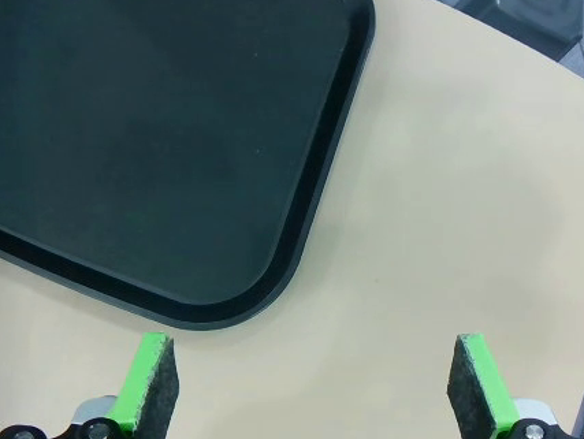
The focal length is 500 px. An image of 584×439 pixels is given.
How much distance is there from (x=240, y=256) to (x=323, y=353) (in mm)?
79

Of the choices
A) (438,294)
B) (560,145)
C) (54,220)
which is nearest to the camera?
(54,220)

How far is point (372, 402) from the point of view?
0.980 ft

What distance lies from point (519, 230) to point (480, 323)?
0.072 meters

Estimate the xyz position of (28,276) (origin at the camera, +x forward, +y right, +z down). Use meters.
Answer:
(0.274, -0.163, 0.035)

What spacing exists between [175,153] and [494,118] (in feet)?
0.729

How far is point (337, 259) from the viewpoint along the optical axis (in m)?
0.305

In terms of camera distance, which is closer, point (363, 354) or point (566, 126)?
point (363, 354)

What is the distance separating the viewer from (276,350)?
0.294m

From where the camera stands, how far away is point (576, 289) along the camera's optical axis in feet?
1.079

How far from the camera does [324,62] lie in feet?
1.025

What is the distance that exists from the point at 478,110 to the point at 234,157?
0.574ft

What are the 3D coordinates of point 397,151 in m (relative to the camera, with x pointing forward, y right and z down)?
(0.317, 0.069, -0.045)

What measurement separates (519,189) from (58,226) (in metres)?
0.310

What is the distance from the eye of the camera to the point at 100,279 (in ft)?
0.905

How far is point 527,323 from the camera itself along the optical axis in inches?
12.60

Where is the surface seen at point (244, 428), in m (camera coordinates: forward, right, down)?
(0.285, -0.031, 0.129)

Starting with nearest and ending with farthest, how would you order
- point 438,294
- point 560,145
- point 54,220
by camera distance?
point 54,220, point 438,294, point 560,145

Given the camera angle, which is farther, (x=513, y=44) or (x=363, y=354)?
(x=513, y=44)

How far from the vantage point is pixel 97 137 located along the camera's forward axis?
0.287m

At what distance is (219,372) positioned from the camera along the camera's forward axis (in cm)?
28.7

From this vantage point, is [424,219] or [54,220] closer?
[54,220]

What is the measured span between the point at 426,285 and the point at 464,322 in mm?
39
